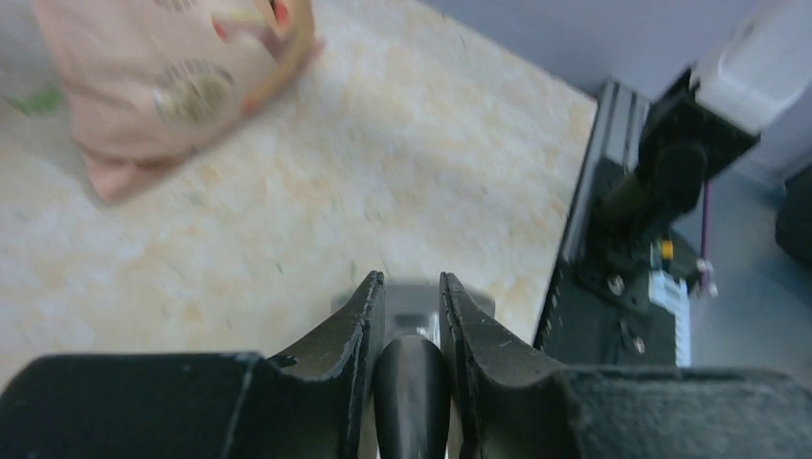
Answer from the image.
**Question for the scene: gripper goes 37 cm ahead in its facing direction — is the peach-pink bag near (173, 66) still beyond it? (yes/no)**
No.

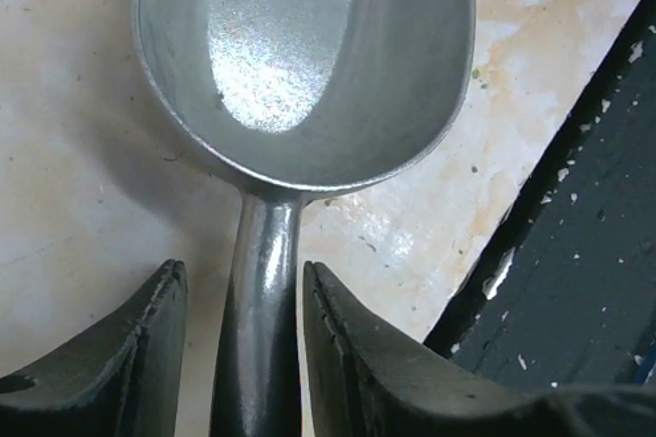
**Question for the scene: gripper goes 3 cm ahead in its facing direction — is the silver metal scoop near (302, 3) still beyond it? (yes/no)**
Yes.

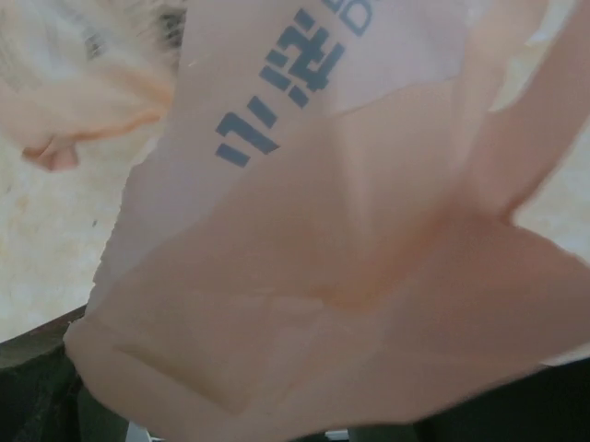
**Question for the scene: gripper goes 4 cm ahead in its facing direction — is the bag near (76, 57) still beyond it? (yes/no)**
Yes.

